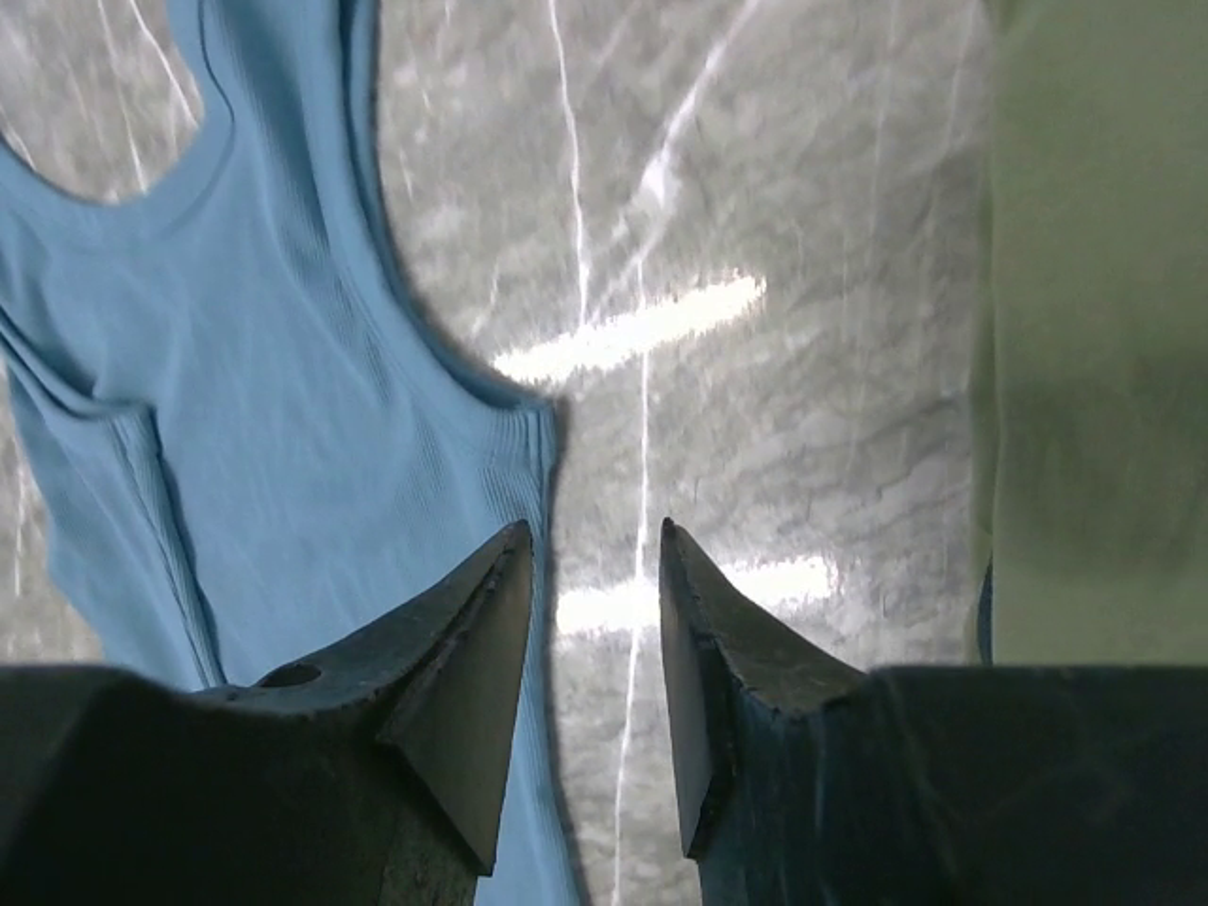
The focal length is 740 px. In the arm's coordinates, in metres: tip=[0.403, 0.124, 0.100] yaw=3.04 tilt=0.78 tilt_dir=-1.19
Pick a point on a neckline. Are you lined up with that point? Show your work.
Neckline: pixel (85, 221)
Spot straight below the gripper: (724, 456)
Gap right in the picture ≈ -0.288 m
Gap up in the picture ≈ 0.082 m
Picture right, in the arm's axes = (cos(yaw), sin(yaw)) = (cos(3.04), sin(3.04)) = (-0.995, 0.101)
Picture up, in the arm's axes = (-sin(yaw), cos(yaw)) = (-0.101, -0.995)
Move = gap right · picture right + gap up · picture up = -0.288 · (-0.995, 0.101) + 0.082 · (-0.101, -0.995) = (0.278, -0.111) m
Goal = tip + move = (0.403, 0.124) + (0.278, -0.111) = (0.681, 0.013) m
Length of the move = √(0.278² + (-0.111)²) = 0.299 m
Lined up (within 0.02 m)? 0.299 ≥ 0.02, so no
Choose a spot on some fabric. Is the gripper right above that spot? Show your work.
Fabric: pixel (267, 457)
Spot straight below the gripper: (724, 456)
Gap right in the picture ≈ -0.193 m
Gap up in the picture ≈ -0.016 m
Picture right, in the arm's axes = (cos(yaw), sin(yaw)) = (cos(3.04), sin(3.04)) = (-0.995, 0.101)
Picture up, in the arm's axes = (-sin(yaw), cos(yaw)) = (-0.101, -0.995)
Move = gap right · picture right + gap up · picture up = -0.193 · (-0.995, 0.101) + (-0.016) · (-0.101, -0.995) = (0.194, -0.004) m
Goal = tip + move = (0.403, 0.124) + (0.194, -0.004) = (0.597, 0.120) m
Length of the move = √(0.194² + (-0.004)²) = 0.194 m
Lined up (within 0.02 m)? 0.194 ≥ 0.02, so no
